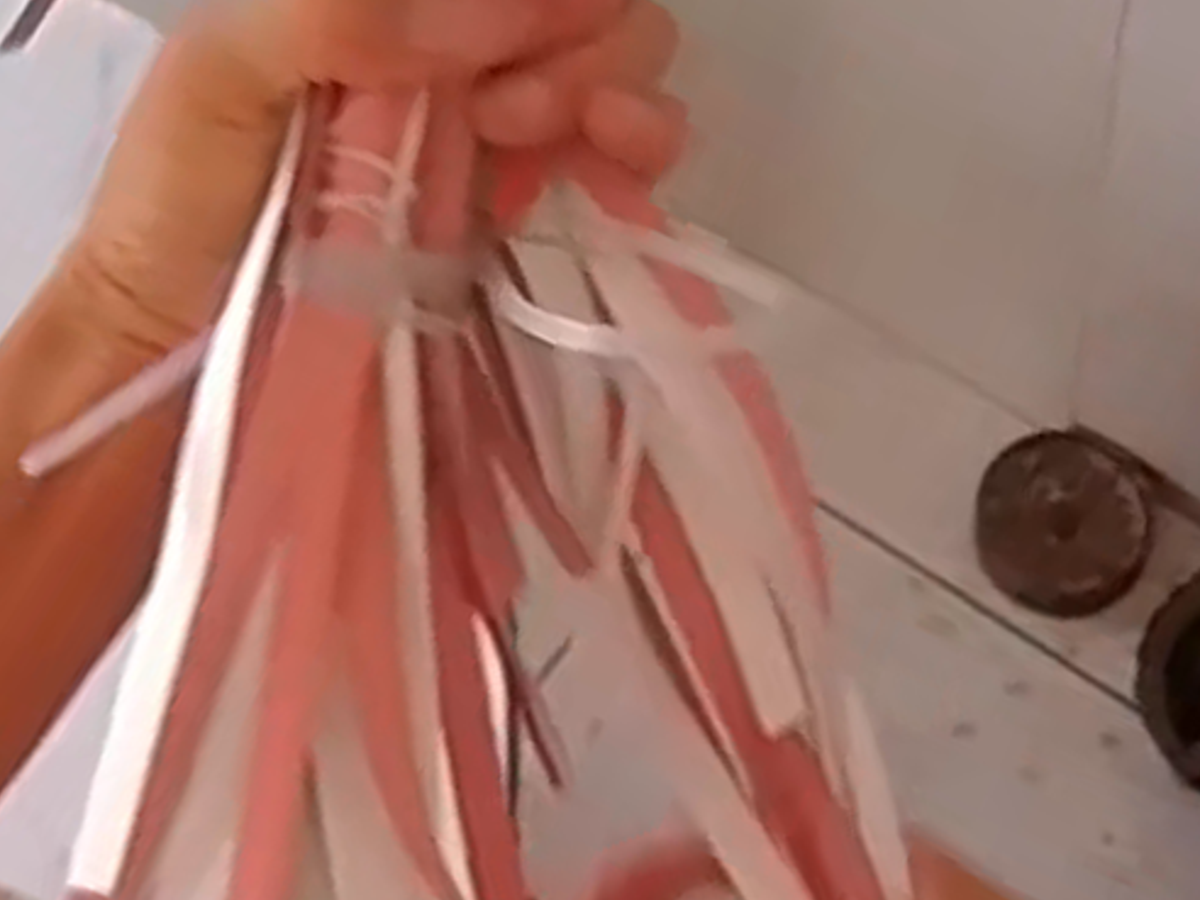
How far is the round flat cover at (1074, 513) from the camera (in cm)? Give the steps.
Endpoints: (1064, 430), (1064, 619)
True span ≈ 15.7 cm
Span in the image = 619 - 430 = 189 px
Focal length ≈ 1720 px
Distance from the camera = focal length * true span / span in the image = 1720 * 15.7 / 189 = 142.9 cm
